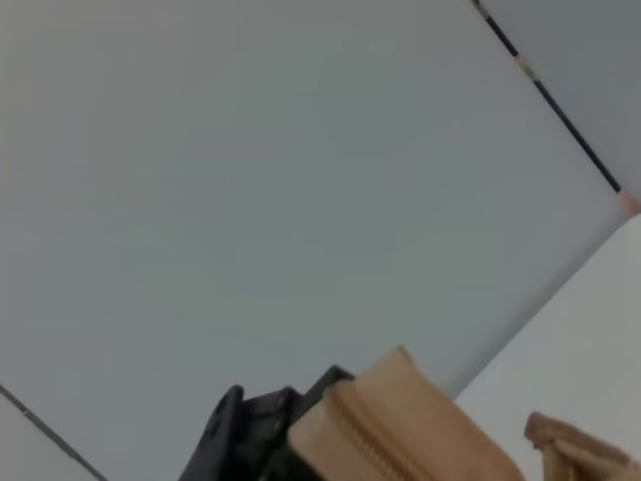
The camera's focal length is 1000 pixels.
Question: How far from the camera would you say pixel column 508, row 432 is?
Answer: 642 mm

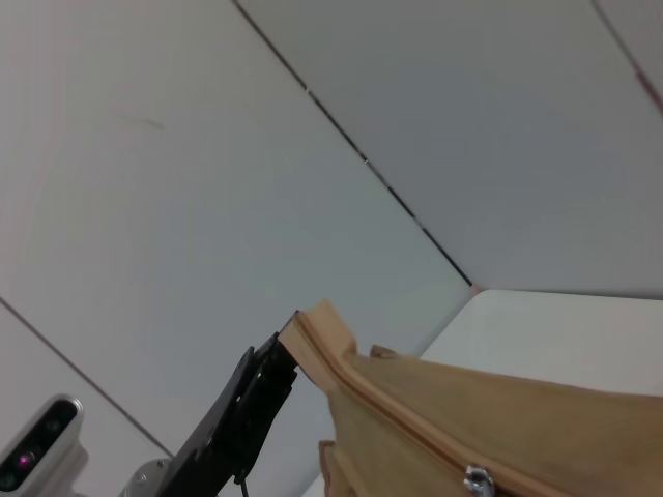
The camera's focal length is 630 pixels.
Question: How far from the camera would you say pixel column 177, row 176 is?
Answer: 697 mm

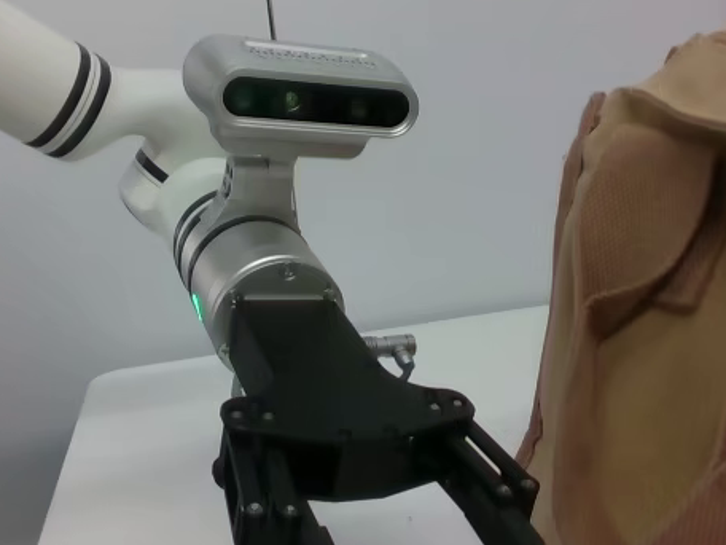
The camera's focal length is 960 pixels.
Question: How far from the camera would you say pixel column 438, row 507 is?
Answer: 530 mm

